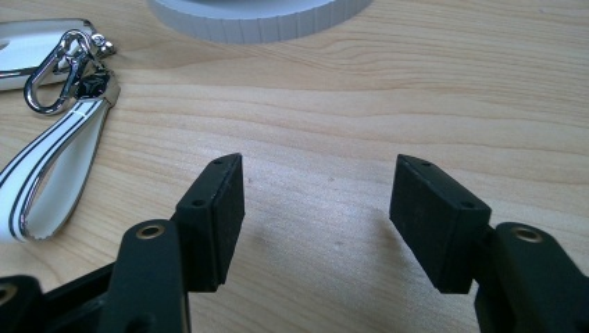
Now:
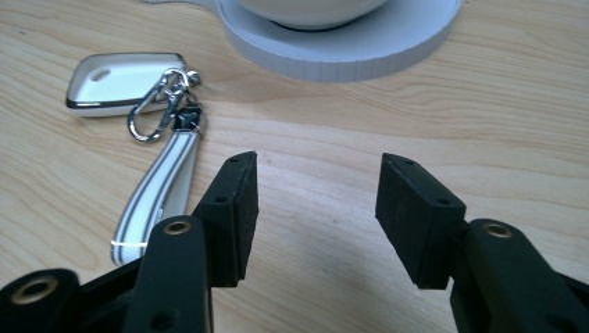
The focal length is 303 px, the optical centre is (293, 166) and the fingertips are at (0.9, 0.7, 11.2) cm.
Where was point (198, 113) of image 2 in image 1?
[106, 79]
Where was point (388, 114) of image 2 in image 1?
[313, 70]
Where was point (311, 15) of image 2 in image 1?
out of view
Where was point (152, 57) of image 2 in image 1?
[56, 25]
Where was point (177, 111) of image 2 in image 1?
[81, 78]
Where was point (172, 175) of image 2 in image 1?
[60, 143]
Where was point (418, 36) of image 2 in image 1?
out of view
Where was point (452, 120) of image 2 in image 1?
[379, 71]
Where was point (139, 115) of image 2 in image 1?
[39, 87]
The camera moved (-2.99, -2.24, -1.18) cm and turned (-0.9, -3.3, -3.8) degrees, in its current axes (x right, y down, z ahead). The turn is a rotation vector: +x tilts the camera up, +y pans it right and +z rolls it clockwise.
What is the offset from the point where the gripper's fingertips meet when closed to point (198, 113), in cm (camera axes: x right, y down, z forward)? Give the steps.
Same point in image 1: (106, 79)
Lens distortion: small
With the camera's turn undone = (106, 79) rotated by (0.9, 3.3, 3.8) degrees = (135, 65)
Shift in x = 135 - 198 = -63 px
Pixels from centre = 135 - 293 = -158 px
Depth = (focal length * move right - pixels from centre * move ahead) / shift = (303 * (-2.99) - (-158) * (-1.18)) / (-63) = (-905.97 - 186.44) / (-63) = -1092.41 / (-63) = 17.3 cm
Right of the camera = (x - centre x) * depth / focal length = (198 - 293) * 17.3 / 303 = -5.4 cm
Down from the camera = (y - centre y) * depth / focal length = (113 - 166) * 17.3 / 303 = -3.0 cm
From the fingertips = (right, down, depth) - fingertips = (-5.4, -3.0, 17.3) - (0.9, 0.7, 11.2) = (-6.3, -3.7, 6.1) cm
Between the fingers? no
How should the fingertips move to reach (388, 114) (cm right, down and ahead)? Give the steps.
Same point in image 1: (313, 70)
Lens distortion: small
With the camera's turn undone = (313, 70) rotated by (0.9, 3.3, 3.8) degrees = (337, 66)
Shift in x = 337 - 388 = -51 px
Pixels from centre = 337 - 293 = 44 px
Depth = (focal length * move right - pixels from centre * move ahead) / shift = (303 * (-2.99) - 44 * (-1.18)) / (-51) = (-905.97 - (-51.92)) / (-51) = -854.05 / (-51) = 16.7 cm
Right of the camera = (x - centre x) * depth / focal length = (388 - 293) * 16.7 / 303 = 5.2 cm
Down from the camera = (y - centre y) * depth / focal length = (114 - 166) * 16.7 / 303 = -2.9 cm
From the fingertips = (right, down, depth) - fingertips = (5.2, -2.9, 16.7) - (0.9, 0.7, 11.2) = (4.3, -3.6, 5.5) cm
Between the fingers? no
